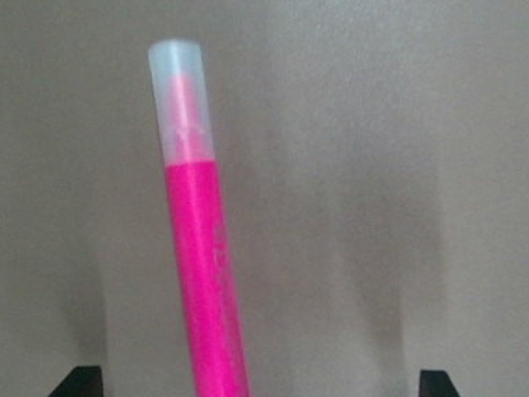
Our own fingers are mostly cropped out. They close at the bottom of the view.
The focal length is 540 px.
Q: how much do we shift the wrist sideways to center the fingers on the magenta pen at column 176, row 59
A: left: 2.6cm
Q: how far is the magenta pen off the gripper line vertically in the hand cam
A: up: 9.7cm
Q: Compute the distance along the gripper's forward axis from the finger tips to the magenta pen.
A: about 0.6cm
